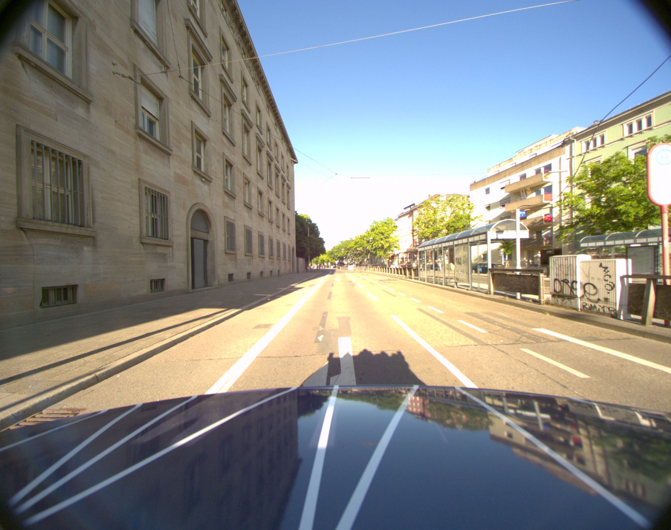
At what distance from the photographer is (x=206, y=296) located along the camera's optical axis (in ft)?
38.1

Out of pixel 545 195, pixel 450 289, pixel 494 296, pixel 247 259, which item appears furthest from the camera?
pixel 545 195

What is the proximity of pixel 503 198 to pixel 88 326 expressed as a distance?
46.3 metres

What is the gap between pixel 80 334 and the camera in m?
5.53

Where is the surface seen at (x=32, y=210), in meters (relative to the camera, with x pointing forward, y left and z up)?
(5.97, 7.71, 1.45)

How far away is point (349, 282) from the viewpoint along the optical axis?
20.3 meters

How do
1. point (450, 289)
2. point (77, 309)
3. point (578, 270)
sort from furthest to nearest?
point (450, 289) → point (77, 309) → point (578, 270)

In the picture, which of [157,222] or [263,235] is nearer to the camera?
[157,222]

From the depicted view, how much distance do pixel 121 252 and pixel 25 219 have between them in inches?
103

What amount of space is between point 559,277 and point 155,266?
13.9m

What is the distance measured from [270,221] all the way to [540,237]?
117 feet

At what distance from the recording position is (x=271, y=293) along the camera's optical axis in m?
13.8

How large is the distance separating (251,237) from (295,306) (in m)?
12.4

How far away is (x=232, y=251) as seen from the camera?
16496 millimetres

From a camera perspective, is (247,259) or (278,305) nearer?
(278,305)

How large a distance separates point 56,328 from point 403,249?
222 feet

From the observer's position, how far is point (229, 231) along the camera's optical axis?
16.3 m

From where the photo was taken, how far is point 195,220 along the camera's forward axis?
1274 cm

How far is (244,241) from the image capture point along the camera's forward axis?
18.8m

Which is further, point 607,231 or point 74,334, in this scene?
point 607,231

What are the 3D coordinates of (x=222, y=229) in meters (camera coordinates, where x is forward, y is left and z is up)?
(15.19, 7.39, 2.48)

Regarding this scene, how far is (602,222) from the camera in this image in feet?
68.9

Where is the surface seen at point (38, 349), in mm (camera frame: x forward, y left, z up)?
(4553, 5771, -1577)
